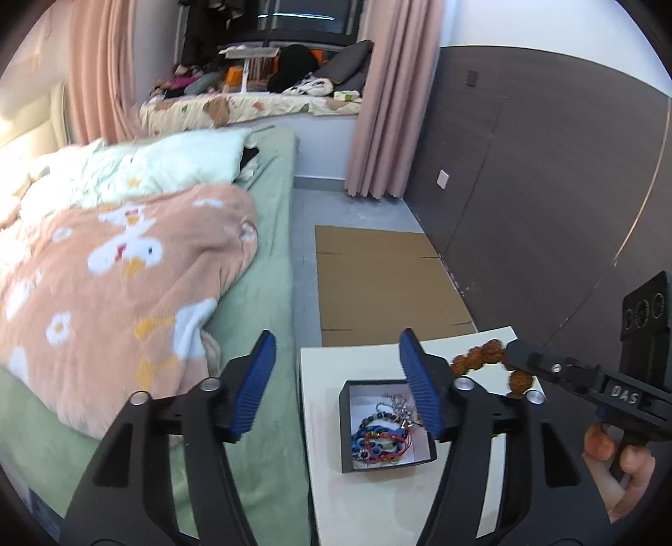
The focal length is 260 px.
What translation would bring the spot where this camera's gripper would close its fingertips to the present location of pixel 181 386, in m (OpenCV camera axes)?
(-0.190, 0.109, 0.123)

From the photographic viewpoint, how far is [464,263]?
1.134 m

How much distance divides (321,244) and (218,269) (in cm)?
89.0

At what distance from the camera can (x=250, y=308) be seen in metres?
0.425

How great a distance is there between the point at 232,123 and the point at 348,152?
782 mm

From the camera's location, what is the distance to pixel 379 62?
1.064m

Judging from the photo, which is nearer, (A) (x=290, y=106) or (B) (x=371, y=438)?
(B) (x=371, y=438)

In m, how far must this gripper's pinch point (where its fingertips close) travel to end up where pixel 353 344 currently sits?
0.807

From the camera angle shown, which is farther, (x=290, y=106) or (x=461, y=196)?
(x=290, y=106)

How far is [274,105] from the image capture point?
1.311 m

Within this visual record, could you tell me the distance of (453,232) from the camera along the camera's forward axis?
4.023ft

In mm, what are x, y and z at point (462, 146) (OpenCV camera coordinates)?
(641, -628, 1098)

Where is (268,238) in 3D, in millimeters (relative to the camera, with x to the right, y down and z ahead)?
(-155, -72, 577)

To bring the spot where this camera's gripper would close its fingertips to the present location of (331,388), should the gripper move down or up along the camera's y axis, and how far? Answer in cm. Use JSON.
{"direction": "down", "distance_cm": 13.3}

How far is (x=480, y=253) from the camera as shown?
1019 mm

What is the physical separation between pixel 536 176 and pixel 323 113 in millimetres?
1237

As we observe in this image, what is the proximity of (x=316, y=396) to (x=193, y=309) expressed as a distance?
0.214 m

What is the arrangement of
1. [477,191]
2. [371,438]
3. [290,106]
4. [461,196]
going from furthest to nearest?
1. [290,106]
2. [461,196]
3. [477,191]
4. [371,438]

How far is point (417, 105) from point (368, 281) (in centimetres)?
110.7

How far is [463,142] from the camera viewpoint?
108.7cm

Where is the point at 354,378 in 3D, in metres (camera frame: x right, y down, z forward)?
(0.027, 0.159, 0.355)

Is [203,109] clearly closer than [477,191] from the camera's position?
No

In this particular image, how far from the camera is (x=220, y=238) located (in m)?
0.471

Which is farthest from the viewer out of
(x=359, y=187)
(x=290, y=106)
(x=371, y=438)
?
(x=359, y=187)

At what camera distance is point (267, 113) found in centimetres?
133.7

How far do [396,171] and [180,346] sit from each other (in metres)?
1.635

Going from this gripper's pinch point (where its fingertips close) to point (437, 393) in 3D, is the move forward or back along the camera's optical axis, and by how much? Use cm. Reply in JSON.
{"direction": "back", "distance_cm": 6.0}
